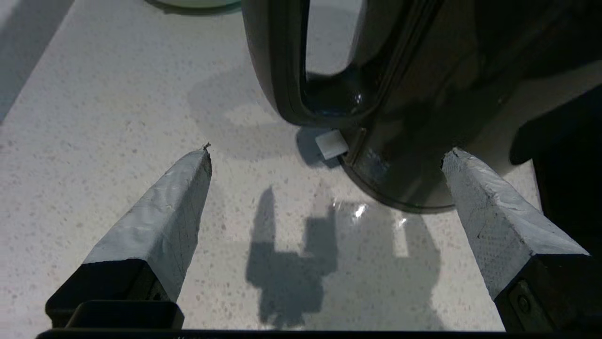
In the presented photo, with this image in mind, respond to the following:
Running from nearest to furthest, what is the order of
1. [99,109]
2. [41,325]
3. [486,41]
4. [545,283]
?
[545,283] → [486,41] → [41,325] → [99,109]

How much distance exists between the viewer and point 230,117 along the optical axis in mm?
279

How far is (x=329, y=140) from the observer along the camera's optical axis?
0.738ft

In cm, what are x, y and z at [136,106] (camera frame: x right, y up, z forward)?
(-15.4, 6.5, 27.9)

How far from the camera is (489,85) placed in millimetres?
128

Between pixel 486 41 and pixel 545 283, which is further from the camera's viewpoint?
pixel 486 41

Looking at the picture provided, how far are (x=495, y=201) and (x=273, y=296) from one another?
164 millimetres

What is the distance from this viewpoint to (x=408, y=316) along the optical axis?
211 millimetres

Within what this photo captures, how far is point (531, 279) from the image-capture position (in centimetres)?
8.0

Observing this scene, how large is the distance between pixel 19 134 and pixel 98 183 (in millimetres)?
92

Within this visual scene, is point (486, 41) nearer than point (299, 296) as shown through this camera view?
Yes

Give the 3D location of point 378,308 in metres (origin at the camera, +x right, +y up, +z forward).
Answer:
(0.053, -0.092, 0.213)

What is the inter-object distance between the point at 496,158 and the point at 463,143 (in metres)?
0.028

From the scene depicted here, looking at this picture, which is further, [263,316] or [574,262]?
[263,316]

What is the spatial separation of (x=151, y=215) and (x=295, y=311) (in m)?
0.152

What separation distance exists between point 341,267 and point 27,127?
29.7 cm

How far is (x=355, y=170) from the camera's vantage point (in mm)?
237

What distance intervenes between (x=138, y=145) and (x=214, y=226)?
10.3 cm

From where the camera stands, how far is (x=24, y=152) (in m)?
0.257

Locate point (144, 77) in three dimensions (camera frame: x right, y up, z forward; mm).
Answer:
(-154, 96, 292)

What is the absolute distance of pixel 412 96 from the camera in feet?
0.487

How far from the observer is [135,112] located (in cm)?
27.7

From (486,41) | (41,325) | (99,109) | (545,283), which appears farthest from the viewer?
(99,109)
